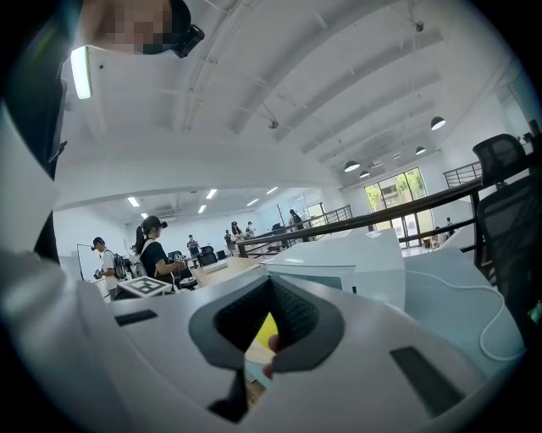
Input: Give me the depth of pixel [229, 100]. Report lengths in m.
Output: 1.966 meters
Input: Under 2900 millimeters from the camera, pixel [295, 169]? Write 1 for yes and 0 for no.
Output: 0
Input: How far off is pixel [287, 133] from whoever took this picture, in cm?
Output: 341.3 centimeters
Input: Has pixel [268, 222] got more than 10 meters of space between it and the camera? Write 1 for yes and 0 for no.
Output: 0
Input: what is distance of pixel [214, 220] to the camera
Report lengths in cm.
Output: 536.2 centimeters
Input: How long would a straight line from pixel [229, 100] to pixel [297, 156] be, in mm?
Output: 3042 millimeters
